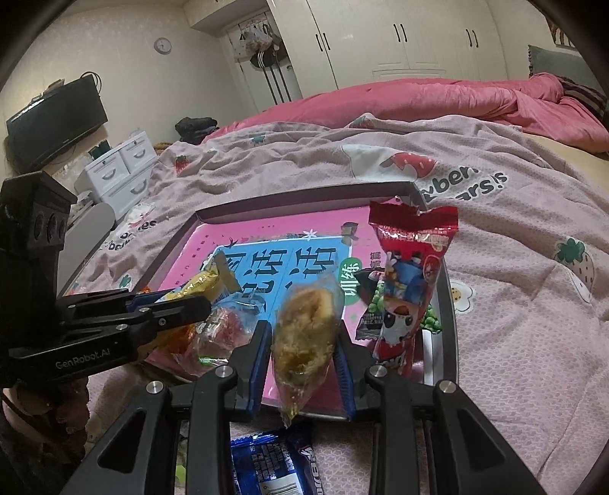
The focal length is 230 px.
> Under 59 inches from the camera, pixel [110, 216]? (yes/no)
yes
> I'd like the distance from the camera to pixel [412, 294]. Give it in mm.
83 millimeters
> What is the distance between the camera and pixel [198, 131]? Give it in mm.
1718 millimeters
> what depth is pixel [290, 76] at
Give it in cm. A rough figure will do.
232 centimeters
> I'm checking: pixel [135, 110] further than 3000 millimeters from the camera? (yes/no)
no
